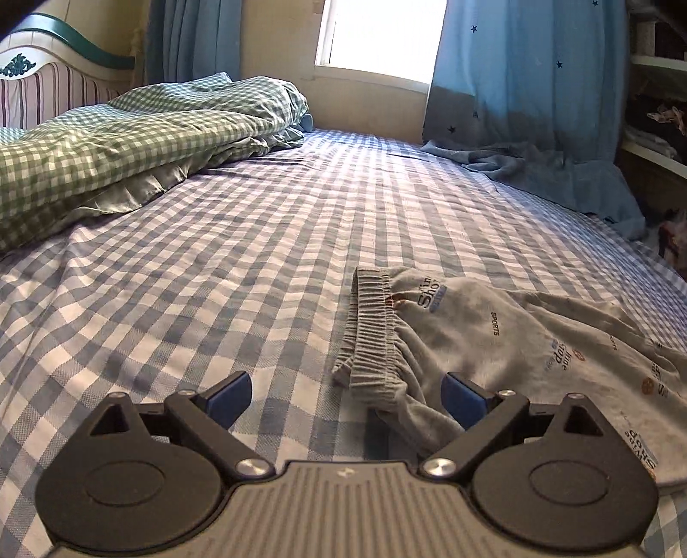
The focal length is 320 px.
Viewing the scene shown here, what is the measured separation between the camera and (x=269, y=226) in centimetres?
37.5

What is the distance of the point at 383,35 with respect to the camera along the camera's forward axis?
1002mm

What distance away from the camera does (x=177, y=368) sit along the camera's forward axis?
18.2cm

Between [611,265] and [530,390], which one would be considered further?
[611,265]

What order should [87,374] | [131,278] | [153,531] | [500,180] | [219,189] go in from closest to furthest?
[153,531], [87,374], [131,278], [219,189], [500,180]

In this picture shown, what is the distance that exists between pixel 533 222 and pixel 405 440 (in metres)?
0.616

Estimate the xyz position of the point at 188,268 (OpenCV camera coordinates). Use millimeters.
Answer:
(-152, -28, 276)

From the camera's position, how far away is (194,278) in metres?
0.265

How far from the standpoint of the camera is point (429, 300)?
236mm

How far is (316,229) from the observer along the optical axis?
38.1cm

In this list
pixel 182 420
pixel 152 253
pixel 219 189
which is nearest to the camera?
pixel 182 420

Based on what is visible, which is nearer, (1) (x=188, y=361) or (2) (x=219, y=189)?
(1) (x=188, y=361)

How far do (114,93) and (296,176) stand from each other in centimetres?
113.7

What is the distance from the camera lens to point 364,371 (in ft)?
0.595

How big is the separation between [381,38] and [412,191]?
3.237 ft

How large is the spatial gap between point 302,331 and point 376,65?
1331mm

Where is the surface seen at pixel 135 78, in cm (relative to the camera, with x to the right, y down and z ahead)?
(-96.7, -99.6, 94.3)

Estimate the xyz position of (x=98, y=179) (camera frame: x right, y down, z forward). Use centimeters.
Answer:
(-34.4, -16.3, 31.8)

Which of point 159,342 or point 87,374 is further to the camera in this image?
point 159,342

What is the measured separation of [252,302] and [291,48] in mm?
1289

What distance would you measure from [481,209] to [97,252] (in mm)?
634

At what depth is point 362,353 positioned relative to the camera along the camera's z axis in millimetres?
192

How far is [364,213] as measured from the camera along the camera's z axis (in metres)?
0.444
